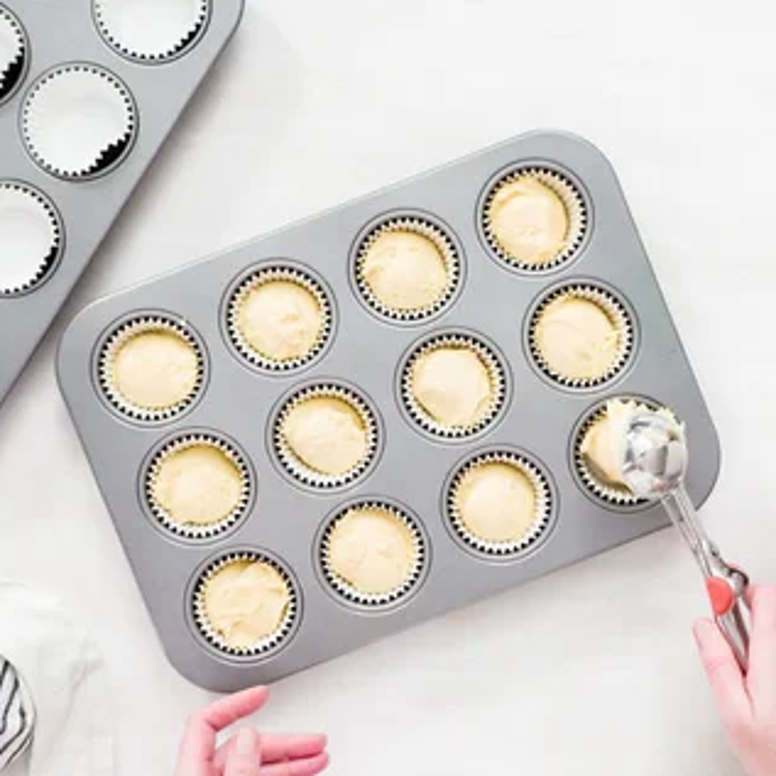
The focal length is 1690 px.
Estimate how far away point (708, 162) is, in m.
1.048
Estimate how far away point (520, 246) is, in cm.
100.3
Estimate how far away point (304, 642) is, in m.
0.996
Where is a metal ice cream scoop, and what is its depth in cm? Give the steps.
Location: (669, 488)
Edge pixels: (635, 414), (745, 669)
Span in the image = √((745 − 635)² + (669 − 414)²) = 278 px
Actual span ≈ 15.5 cm
Distance = focal length × actual span ÷ span in the image = 1690 × 15.5 ÷ 278 = 94.2 cm
